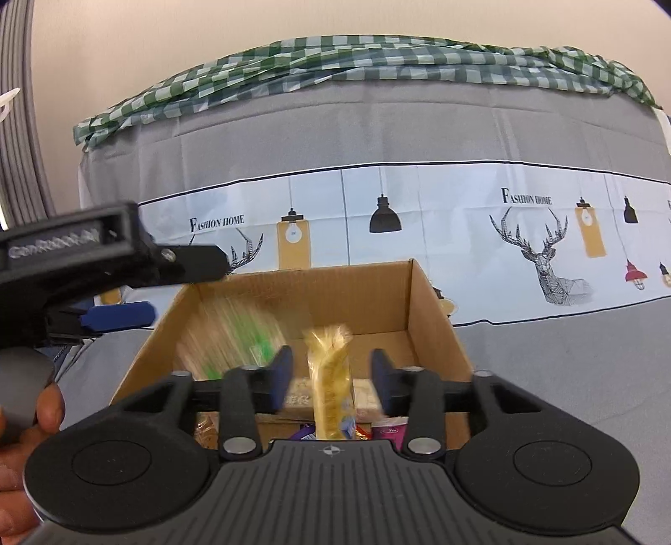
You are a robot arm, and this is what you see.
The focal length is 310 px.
- Point to an open cardboard box.
- (436,319)
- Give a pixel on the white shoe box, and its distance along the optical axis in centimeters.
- Not in this picture.
